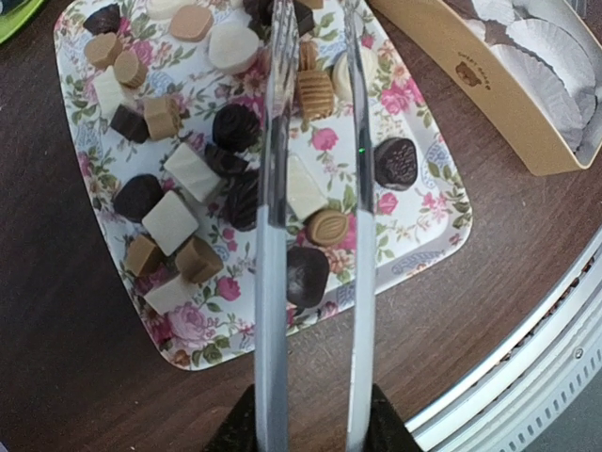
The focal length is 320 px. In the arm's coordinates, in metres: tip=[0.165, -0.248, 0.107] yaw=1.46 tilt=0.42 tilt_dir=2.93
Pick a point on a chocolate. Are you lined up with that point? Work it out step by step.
Chocolate: pixel (235, 125)
Spot straight below the gripper: (305, 327)
Gap right in the image ≈ -0.039 m
Gap up in the image ≈ 0.113 m
Image right, in the arm's axes = (cos(yaw), sin(yaw)) = (cos(1.46), sin(1.46)) = (0.111, 0.994)
Image up, in the arm's axes = (-sin(yaw), cos(yaw)) = (-0.994, 0.111)
Move = gap right · image right + gap up · image up = -0.039 · (0.111, 0.994) + 0.113 · (-0.994, 0.111) = (-0.117, -0.026) m
Target = tip + move = (0.165, -0.248) + (-0.117, -0.026) = (0.048, -0.274) m
Length of the move = √((-0.117)² + (-0.026)²) = 0.120 m
Lined up (within 0.02 m)? 0.120 ≥ 0.02, so no
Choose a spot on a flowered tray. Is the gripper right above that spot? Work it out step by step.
Flowered tray: pixel (428, 202)
Spot straight below the gripper: (305, 327)
Gap right in the image ≈ 0.077 m
Gap up in the image ≈ 0.073 m
Image right, in the arm's axes = (cos(yaw), sin(yaw)) = (cos(1.46), sin(1.46)) = (0.111, 0.994)
Image up, in the arm's axes = (-sin(yaw), cos(yaw)) = (-0.994, 0.111)
Move = gap right · image right + gap up · image up = 0.077 · (0.111, 0.994) + 0.073 · (-0.994, 0.111) = (-0.064, 0.085) m
Target = tip + move = (0.165, -0.248) + (-0.064, 0.085) = (0.101, -0.163) m
Length of the move = √((-0.064)² + 0.085²) = 0.106 m
Lined up (within 0.02 m)? 0.106 ≥ 0.02, so no
